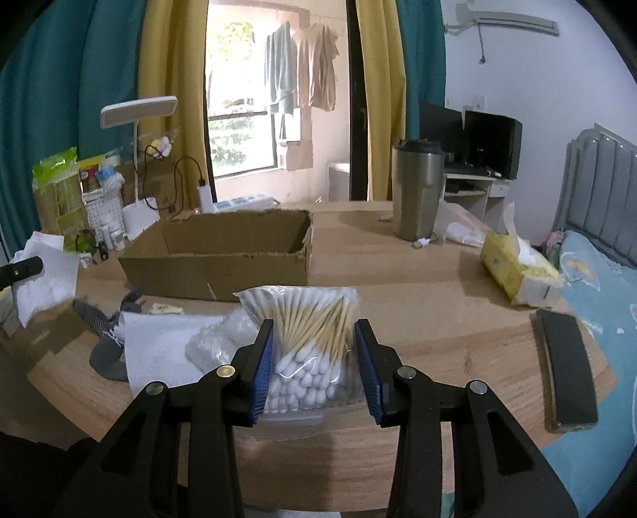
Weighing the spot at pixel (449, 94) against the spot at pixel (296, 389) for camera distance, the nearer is the spot at pixel (296, 389).
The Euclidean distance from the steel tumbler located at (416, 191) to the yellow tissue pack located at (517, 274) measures 0.198 metres.
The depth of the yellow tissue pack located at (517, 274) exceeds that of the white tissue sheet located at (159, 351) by 0.068 metres.
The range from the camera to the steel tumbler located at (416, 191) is 0.348 metres.
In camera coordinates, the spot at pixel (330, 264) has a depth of 0.345 metres.
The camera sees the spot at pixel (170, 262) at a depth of 0.243 metres.
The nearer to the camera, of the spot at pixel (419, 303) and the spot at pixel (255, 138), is the spot at pixel (419, 303).
